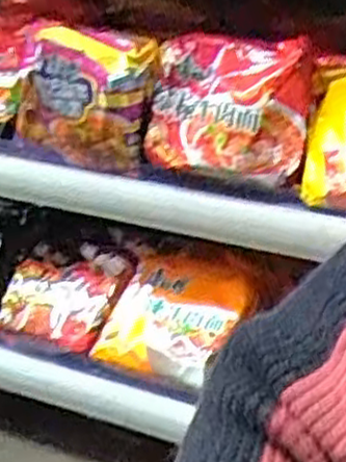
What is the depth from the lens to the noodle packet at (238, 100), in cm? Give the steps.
Opposite edges: (150, 105), (314, 105)
Physical size parallel to the image plane ≈ 14.7 cm
Size in pixels = 314 - 150 = 164 px
Focal length ≈ 780 px
Distance = focal length × physical size / size in pixels = 780 × 14.7 / 164 = 69.9 cm
